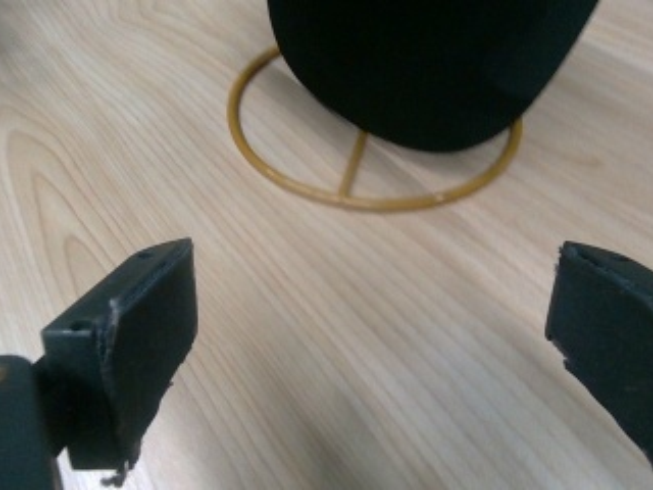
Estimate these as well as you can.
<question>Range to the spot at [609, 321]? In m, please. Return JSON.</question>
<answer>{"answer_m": 0.078}</answer>
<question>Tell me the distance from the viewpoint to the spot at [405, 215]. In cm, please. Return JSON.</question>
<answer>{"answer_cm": 20.1}</answer>
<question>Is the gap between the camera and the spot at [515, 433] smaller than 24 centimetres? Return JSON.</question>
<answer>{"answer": true}</answer>
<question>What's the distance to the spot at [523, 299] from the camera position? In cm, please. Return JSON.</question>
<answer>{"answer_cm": 17.5}</answer>
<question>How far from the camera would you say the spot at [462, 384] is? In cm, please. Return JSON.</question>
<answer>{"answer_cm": 15.5}</answer>
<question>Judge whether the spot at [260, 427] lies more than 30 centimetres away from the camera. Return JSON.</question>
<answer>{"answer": false}</answer>
